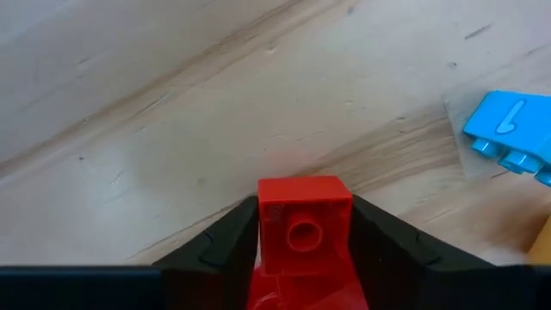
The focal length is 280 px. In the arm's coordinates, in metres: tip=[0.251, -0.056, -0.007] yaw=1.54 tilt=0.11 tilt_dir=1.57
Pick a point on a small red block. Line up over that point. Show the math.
Small red block: at (303, 226)
Where the gripper would land: (303, 206)
Offset right in the picture ≈ -0.003 m
Offset up in the picture ≈ 0.002 m
Picture right, in the arm's axes = (cos(yaw), sin(yaw)) = (cos(1.54), sin(1.54)) = (0.031, 1.000)
Picture up, in the arm's axes = (-sin(yaw), cos(yaw)) = (-1.000, 0.031)
Move = offset right * picture right + offset up * picture up = -0.003 * (0.031, 1.000) + 0.002 * (-1.000, 0.031) = (-0.002, -0.003) m
New position = tip + move = (0.251, -0.056) + (-0.002, -0.003) = (0.249, -0.059) m
Length of the move = sqrt((-0.002)^2 + (-0.003)^2) = 0.004 m
Lined up already (within 0.02 m)? 0.004 < 0.02, so yes
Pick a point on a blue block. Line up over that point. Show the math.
Blue block: at (508, 129)
Where the gripper would land: (303, 206)
Offset right in the picture ≈ 0.070 m
Offset up in the picture ≈ 0.031 m
Picture right, in the arm's axes = (cos(yaw), sin(yaw)) = (cos(1.54), sin(1.54)) = (0.031, 1.000)
Picture up, in the arm's axes = (-sin(yaw), cos(yaw)) = (-1.000, 0.031)
Move = offset right * picture right + offset up * picture up = 0.070 * (0.031, 1.000) + 0.031 * (-1.000, 0.031) = (-0.029, 0.071) m
New position = tip + move = (0.251, -0.056) + (-0.029, 0.071) = (0.222, 0.015) m
Length of the move = sqrt((-0.029)^2 + 0.071^2) = 0.077 m
Lined up already (within 0.02 m)? 0.077 >= 0.02, so no
